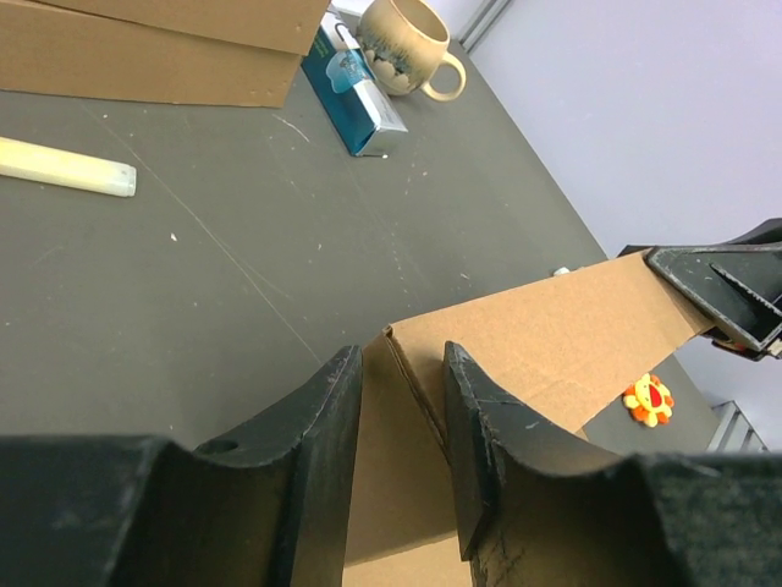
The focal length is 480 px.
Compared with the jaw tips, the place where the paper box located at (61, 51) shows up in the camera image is higher.
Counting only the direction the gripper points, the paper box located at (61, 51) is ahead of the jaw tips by 23.0 centimeters.
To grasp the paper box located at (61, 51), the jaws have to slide left.
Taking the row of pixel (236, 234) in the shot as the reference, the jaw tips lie below it.
